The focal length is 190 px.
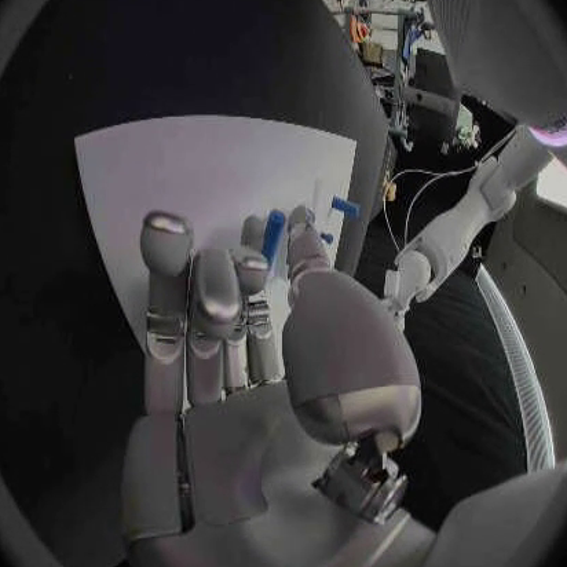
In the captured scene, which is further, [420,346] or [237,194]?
[420,346]

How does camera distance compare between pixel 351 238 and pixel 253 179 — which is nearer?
pixel 253 179

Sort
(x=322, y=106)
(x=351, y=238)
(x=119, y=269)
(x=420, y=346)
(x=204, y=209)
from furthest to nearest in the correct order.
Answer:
(x=420, y=346) → (x=351, y=238) → (x=322, y=106) → (x=204, y=209) → (x=119, y=269)

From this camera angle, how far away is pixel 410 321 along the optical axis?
120.5cm

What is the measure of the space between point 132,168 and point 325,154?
22.9cm

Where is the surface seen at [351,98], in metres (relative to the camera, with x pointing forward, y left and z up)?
(0.236, -0.116, 0.248)

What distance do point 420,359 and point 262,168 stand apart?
132.0 centimetres

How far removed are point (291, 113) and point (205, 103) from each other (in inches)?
3.72

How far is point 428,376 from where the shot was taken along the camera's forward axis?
0.890 meters

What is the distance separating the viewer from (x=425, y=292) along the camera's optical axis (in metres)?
0.356

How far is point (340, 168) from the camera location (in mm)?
281

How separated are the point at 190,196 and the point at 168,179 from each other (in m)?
0.018

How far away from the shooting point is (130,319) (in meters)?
0.093

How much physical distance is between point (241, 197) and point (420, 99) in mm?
1225

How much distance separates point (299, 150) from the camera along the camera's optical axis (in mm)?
179

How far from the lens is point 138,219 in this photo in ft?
0.271

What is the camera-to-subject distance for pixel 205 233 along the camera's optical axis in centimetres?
12.5

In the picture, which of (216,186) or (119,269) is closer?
(119,269)

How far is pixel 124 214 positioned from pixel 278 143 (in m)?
0.135

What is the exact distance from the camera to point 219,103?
9.5cm

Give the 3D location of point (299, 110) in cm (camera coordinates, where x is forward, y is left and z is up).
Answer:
(15.8, -1.7, 14.3)

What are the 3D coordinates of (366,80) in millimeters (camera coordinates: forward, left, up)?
(261, -170, 326)

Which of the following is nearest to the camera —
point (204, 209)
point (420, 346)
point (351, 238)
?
point (204, 209)
